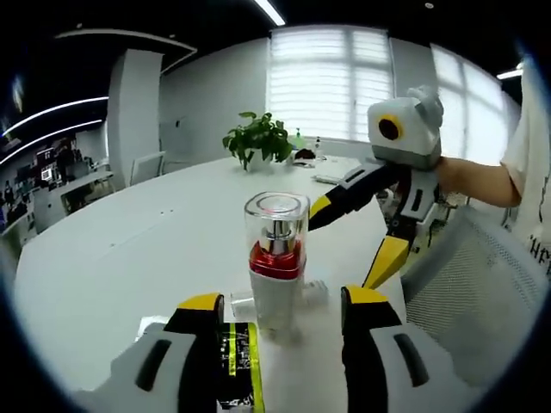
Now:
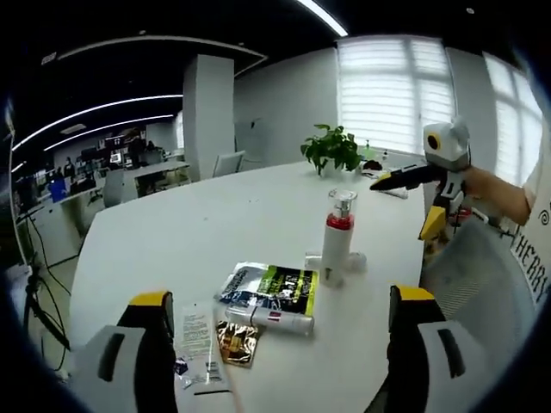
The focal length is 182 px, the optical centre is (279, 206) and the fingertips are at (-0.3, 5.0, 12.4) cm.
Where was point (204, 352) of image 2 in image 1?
out of view
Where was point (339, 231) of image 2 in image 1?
[278, 282]
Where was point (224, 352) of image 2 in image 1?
out of view
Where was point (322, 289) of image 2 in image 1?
[269, 351]
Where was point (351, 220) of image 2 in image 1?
[299, 258]
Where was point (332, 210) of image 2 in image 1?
[259, 238]
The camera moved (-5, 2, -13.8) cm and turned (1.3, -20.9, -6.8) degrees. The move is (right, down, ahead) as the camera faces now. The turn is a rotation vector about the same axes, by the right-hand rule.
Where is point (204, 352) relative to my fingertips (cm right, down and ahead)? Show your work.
Same point in image 1: out of view, so can't triangulate
Depth ≈ 14.8 cm
Right of the camera ≈ -8.8 cm
Down from the camera ≈ 17.2 cm
From the fingertips = (right, down, depth) − fingertips = (-8.8, 17.2, 14.8) − (-0.3, 5.0, 12.4) = (-8.5, 12.2, 2.4) cm
Between the fingers? no
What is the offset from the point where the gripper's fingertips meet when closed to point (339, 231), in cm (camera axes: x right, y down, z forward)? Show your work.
Same point in image 1: (278, 282)
Lens distortion: small
Without the rotation = (278, 282) rotated by (-1.3, 20.9, 6.8) degrees = (337, 295)
Parallax in y = 295 − 231 = 64 px
Pixels from centre = 295 − 206 = 89 px
Depth = (focal length × move down − pixels from centre × move ahead) ÷ parallax = (182 × 2 − 89 × (-13.8)) ÷ 64 = (364 − (-1228.2)) ÷ 64 = 1592.2 ÷ 64 = 24.9 cm
Right of the camera ≈ 8.6 cm
Down from the camera ≈ 3.7 cm
From the fingertips = (right, down, depth) − fingertips = (8.6, 3.7, 24.9) − (-0.3, 5.0, 12.4) = (8.9, -1.3, 12.5) cm
Between the fingers? no
